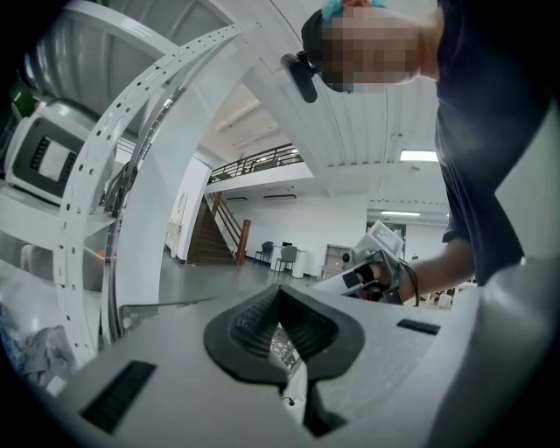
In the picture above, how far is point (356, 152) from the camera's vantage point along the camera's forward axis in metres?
2.097

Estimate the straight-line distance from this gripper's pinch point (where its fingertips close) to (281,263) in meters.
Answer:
3.824

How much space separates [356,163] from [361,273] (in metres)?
2.973

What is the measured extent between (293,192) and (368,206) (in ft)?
8.378

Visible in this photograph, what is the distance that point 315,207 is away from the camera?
3.887m

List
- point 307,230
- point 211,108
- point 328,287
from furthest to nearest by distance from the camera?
1. point 307,230
2. point 211,108
3. point 328,287

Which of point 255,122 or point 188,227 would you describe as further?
point 255,122

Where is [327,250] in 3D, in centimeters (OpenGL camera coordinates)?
(133.6, -79.0, -350.2)

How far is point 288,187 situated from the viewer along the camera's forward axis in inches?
160.51

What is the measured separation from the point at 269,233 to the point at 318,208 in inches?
69.06

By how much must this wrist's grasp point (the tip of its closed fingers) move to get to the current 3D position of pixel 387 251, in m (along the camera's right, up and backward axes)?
(0.152, 0.010, -0.053)

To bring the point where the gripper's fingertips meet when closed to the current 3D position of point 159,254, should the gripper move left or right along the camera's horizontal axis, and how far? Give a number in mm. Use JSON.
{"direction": "left", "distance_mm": 589}

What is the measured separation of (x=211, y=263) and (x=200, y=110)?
3.062 meters

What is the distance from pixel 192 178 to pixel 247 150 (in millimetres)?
2968

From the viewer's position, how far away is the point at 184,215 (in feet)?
8.346

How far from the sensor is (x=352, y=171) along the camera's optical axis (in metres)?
2.575

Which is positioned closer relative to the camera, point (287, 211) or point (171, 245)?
point (171, 245)

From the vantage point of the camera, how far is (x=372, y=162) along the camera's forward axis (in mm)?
2199

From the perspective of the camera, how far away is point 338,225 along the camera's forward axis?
350.6 cm

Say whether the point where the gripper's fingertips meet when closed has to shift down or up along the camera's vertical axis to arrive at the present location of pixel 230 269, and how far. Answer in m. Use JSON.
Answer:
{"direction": "down", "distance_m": 1.075}

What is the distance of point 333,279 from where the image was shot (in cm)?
15.7

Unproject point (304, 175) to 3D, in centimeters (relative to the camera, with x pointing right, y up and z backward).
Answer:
(59.4, 114.6, -307.7)

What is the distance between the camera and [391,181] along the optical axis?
2.552m

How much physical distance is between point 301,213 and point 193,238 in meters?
2.996

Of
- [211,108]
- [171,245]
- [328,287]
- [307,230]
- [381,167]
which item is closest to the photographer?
[328,287]

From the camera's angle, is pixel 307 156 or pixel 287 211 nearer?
pixel 307 156

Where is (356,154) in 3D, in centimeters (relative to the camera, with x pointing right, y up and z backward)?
(146.2, 129.6, -213.9)
